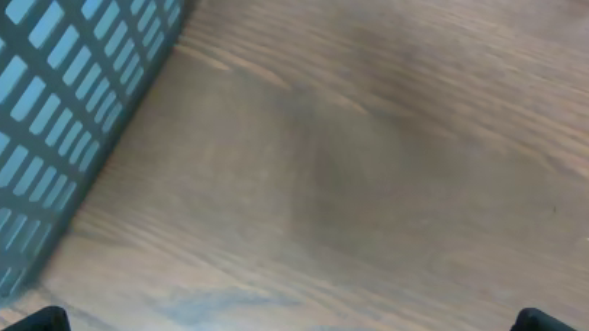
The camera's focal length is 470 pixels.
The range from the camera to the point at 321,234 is forty centimetres.
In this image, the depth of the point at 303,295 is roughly thirty-nine centimetres.
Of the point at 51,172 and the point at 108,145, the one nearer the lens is the point at 51,172.
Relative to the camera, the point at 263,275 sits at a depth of thirty-nine centimetres.
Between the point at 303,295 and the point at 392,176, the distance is thirteen centimetres.
